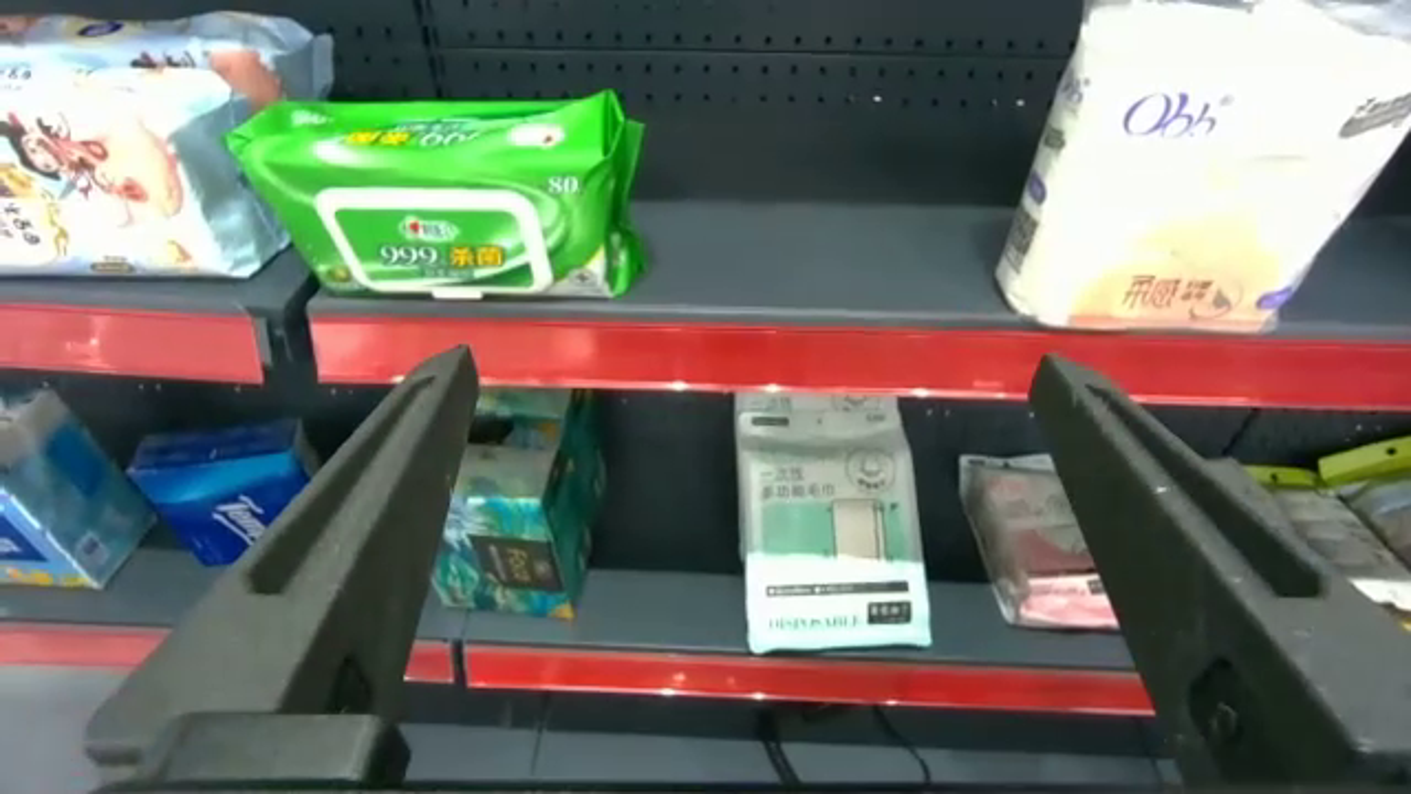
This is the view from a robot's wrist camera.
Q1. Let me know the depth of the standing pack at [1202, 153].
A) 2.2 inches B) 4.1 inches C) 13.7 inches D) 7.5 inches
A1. C

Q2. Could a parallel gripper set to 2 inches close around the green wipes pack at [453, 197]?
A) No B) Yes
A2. A

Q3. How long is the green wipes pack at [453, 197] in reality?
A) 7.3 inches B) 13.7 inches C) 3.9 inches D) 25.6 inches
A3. A

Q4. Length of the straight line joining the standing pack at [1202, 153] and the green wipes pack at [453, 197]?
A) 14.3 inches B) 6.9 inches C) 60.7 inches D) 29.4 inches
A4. A

